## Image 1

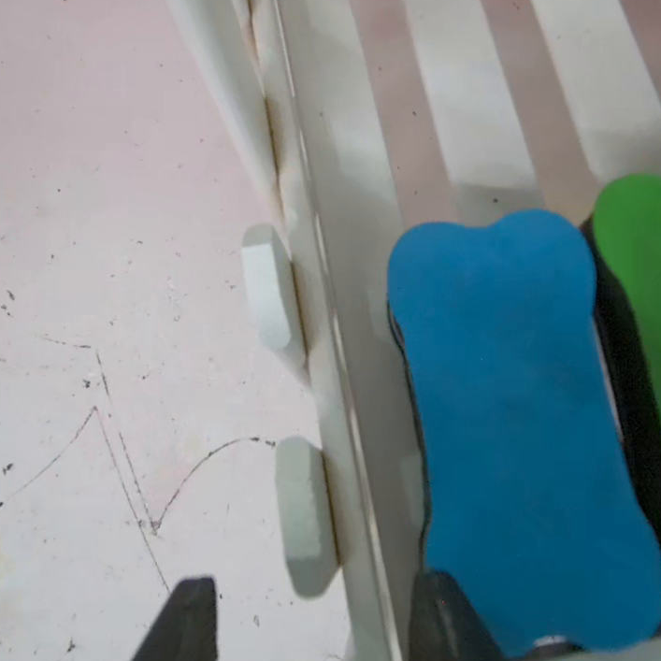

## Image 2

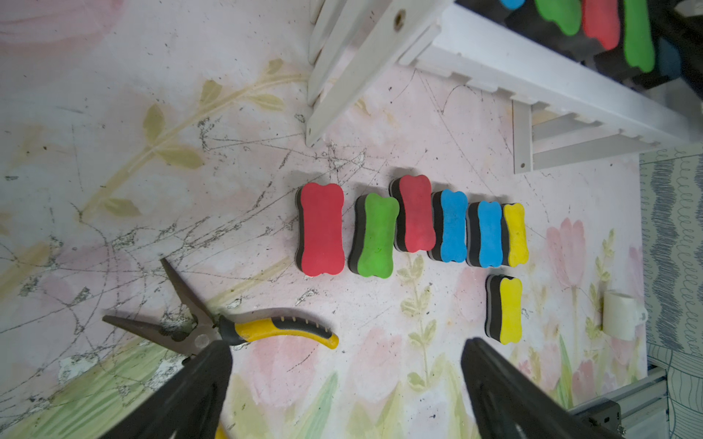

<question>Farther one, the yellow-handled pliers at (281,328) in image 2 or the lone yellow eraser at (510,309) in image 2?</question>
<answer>the lone yellow eraser</answer>
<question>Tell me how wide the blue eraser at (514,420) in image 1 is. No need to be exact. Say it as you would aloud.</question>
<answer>thirty-three millimetres</answer>
